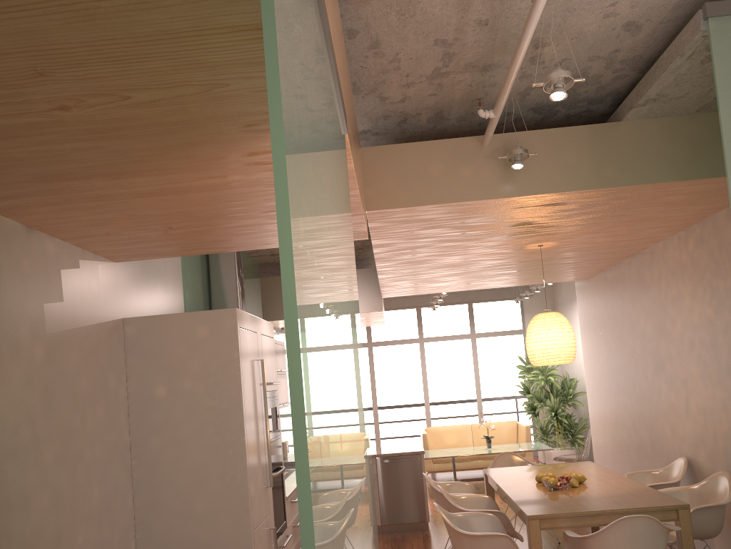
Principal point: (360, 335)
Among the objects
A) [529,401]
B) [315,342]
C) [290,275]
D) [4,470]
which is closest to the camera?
[290,275]

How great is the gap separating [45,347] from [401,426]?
9.75 meters

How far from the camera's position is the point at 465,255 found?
5.61 m

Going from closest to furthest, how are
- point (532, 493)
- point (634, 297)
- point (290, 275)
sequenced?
point (290, 275) < point (532, 493) < point (634, 297)

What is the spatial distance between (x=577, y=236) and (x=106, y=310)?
12.0 feet

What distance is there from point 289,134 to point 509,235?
14.5 ft

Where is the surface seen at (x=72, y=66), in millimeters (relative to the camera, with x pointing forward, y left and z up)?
(1595, 730, 682)

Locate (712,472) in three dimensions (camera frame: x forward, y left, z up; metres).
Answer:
(5.11, -2.85, -1.10)

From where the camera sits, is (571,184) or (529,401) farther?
(529,401)

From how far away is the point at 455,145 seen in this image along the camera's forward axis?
385 centimetres

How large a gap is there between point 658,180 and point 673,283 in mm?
2053

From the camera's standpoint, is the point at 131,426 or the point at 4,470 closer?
the point at 4,470

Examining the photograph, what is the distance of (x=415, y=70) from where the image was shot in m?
3.39

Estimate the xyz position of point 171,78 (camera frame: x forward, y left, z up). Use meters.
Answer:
(1.70, 0.51, 0.69)

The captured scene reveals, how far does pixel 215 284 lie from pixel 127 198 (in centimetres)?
310

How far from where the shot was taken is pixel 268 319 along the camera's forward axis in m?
8.17

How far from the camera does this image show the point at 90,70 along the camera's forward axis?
1.62 metres

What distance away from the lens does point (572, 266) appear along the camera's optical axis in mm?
6801

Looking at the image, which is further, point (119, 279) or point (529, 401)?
point (529, 401)

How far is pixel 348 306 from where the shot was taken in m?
1.44

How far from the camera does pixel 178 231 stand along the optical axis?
3293mm

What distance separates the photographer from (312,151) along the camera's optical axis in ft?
3.09

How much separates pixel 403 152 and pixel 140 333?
1983mm
